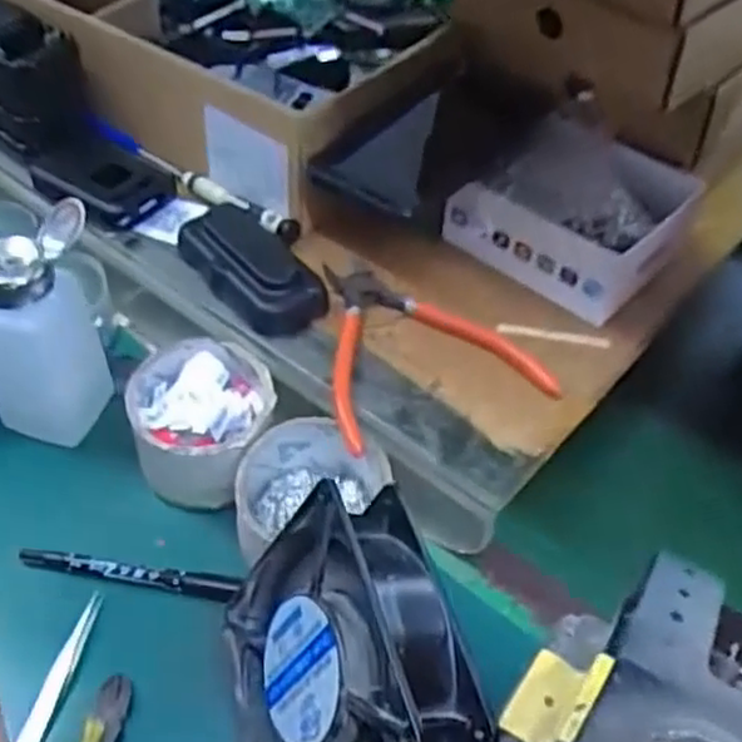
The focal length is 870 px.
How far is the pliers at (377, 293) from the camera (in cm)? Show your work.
Edges: (332, 389), (561, 389)
Actual size parallel to the image plane: about 13.2 cm
Size in pixels = 561 - 332 = 229 px
Distance = focal length * actual size / size in pixels = 870 * 13.2 / 229 = 50.1 cm
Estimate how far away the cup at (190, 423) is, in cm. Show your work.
Edges: (199, 337), (199, 510)
Actual size parallel to the image plane: about 9.9 cm
Size in pixels = 510 - 337 = 173 px
Distance = focal length * actual size / size in pixels = 870 * 9.9 / 173 = 49.8 cm
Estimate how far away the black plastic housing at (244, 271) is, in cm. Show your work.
Edges: (198, 217), (307, 327)
Actual size parallel to the image plane: about 9.6 cm
Size in pixels = sqrt((307 - 198)^2 + (327 - 217)^2) = 155 px
Distance = focal length * actual size / size in pixels = 870 * 9.6 / 155 = 53.9 cm
